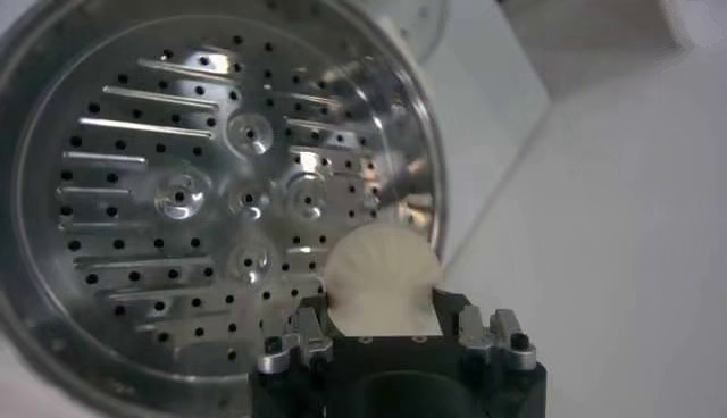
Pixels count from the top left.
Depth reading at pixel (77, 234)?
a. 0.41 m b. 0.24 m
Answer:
b
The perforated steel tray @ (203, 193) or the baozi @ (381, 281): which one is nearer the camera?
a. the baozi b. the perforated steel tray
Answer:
a
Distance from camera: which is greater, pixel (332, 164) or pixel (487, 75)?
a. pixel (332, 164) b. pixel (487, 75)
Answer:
b
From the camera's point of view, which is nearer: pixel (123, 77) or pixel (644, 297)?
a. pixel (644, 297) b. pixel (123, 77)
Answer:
b
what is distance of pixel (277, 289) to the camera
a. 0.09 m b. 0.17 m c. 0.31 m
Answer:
c
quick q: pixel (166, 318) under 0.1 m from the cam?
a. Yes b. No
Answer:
b
